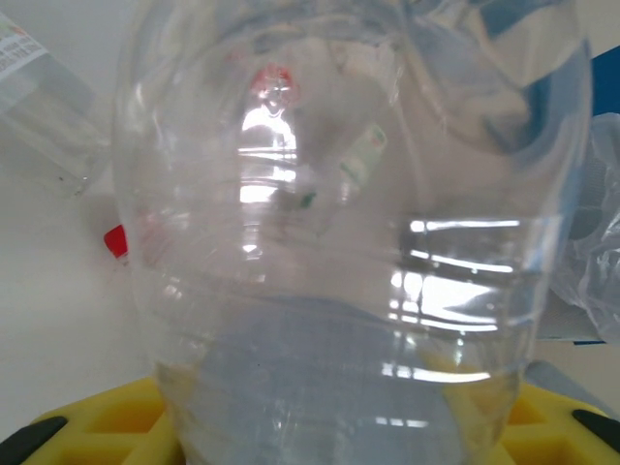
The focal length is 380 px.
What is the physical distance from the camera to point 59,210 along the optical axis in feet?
0.879

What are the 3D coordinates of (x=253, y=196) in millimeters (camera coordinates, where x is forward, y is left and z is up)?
(199, 30, 19)

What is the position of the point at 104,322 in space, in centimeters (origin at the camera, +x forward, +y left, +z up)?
(26.9, 14.7, -6.4)

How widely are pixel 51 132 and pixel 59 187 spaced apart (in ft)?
0.165

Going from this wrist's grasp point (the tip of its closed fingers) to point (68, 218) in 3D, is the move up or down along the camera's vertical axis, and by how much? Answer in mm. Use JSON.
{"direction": "up", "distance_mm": 44}

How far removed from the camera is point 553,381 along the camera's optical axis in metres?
0.624

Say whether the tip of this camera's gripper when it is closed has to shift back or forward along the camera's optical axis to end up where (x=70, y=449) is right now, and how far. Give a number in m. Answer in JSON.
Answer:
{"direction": "back", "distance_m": 0.037}

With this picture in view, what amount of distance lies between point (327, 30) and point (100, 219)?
0.210 meters

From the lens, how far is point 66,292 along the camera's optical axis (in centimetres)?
25.7

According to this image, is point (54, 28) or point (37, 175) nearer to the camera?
point (37, 175)

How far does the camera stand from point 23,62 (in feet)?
0.760

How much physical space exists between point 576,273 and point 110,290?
0.424 m

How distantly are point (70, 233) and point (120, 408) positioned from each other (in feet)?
0.800

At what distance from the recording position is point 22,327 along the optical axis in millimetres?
236

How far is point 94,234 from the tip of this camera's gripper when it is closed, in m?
0.248

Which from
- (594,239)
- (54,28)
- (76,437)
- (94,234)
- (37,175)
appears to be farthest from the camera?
(594,239)

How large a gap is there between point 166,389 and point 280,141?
152 mm

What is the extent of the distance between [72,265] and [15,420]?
97 mm

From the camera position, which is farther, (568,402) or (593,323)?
(593,323)

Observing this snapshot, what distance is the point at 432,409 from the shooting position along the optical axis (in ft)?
0.235

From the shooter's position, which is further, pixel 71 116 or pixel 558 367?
pixel 558 367

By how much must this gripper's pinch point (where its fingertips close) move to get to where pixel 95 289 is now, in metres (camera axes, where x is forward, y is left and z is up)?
(0.177, 0.155, -0.006)

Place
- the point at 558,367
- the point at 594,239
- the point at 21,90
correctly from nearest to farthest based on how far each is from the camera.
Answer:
the point at 21,90, the point at 594,239, the point at 558,367

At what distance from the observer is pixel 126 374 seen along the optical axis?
0.269 metres

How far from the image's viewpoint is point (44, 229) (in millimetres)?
258

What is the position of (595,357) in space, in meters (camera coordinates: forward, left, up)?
(0.589, -0.445, -0.197)

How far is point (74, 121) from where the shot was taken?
0.290 meters
